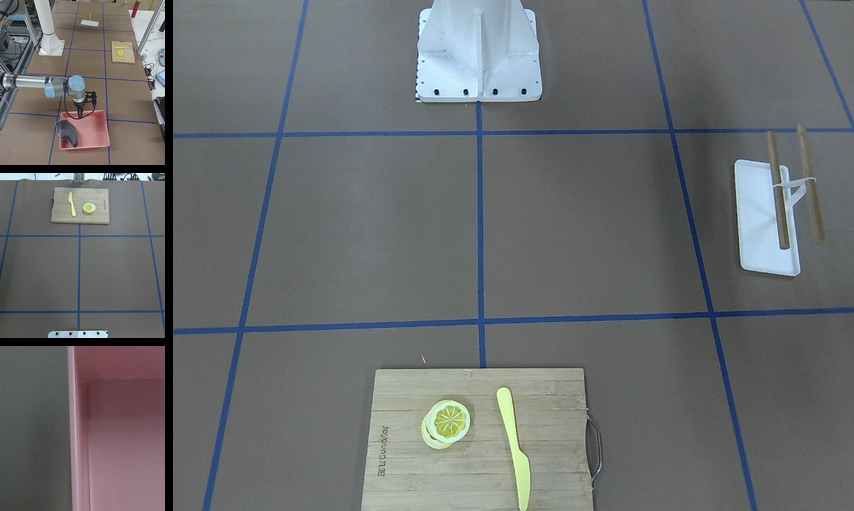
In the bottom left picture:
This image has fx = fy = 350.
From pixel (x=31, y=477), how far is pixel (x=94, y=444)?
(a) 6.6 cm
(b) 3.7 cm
(a) 6.6 cm
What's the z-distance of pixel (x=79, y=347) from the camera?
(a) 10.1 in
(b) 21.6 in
(a) 10.1 in
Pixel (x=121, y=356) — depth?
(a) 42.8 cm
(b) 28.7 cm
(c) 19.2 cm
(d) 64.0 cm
(b) 28.7 cm
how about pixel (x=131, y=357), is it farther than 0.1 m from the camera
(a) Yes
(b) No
(a) Yes
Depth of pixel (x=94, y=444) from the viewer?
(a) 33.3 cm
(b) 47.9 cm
(a) 33.3 cm
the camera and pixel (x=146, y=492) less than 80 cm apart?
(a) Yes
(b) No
(a) Yes
